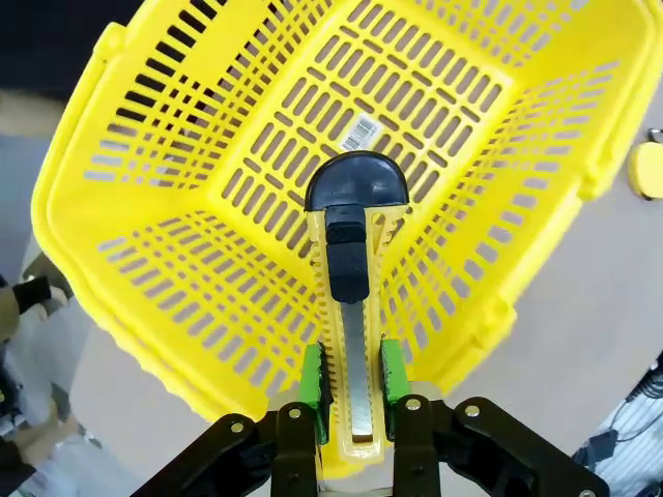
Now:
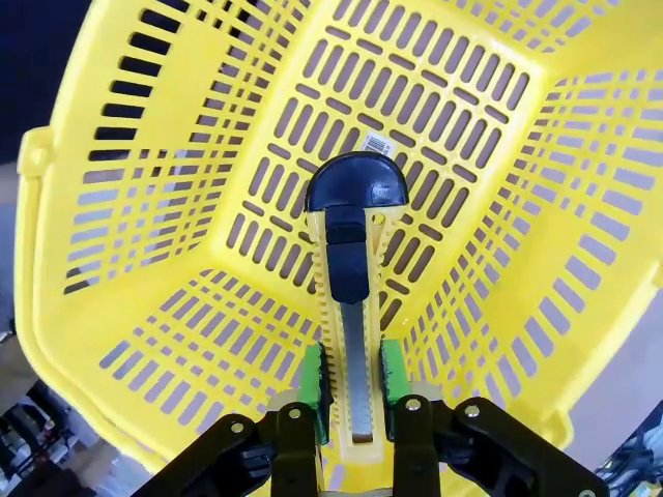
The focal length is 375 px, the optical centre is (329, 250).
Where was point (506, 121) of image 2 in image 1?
[477, 121]
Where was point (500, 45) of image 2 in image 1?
[480, 59]
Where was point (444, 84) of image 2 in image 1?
[429, 84]
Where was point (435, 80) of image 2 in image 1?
[422, 80]
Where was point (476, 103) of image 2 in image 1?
[453, 102]
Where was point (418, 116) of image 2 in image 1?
[403, 106]
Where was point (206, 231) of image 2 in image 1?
[207, 177]
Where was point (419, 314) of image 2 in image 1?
[386, 274]
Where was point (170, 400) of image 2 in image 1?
[154, 289]
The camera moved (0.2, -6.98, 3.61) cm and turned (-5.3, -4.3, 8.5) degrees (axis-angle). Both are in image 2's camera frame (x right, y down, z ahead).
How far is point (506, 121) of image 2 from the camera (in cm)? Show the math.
In image 1: (477, 121)
Lens distortion: too large to triangulate
Depth ≈ 25.7 cm
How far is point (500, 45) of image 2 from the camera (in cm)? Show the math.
In image 1: (480, 59)
Lens distortion: too large to triangulate
Depth ≈ 23.6 cm
